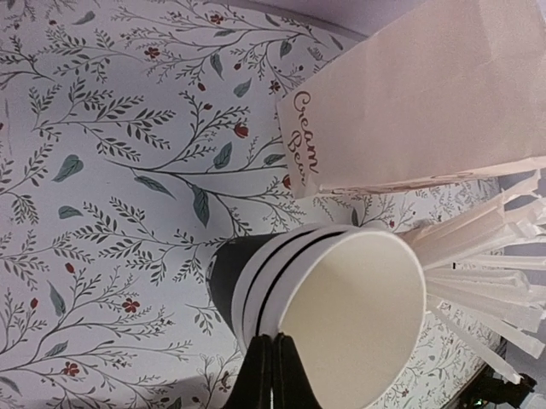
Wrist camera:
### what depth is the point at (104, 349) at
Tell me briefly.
Roughly 20.9 cm from the viewpoint.

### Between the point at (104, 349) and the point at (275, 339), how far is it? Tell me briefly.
21.4 cm or so.

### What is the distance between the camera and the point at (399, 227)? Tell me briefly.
Approximately 38.9 cm.

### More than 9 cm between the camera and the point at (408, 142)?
Yes.

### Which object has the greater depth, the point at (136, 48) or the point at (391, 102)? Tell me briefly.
It's the point at (136, 48).

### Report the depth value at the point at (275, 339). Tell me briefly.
It's roughly 8.7 cm from the lens.

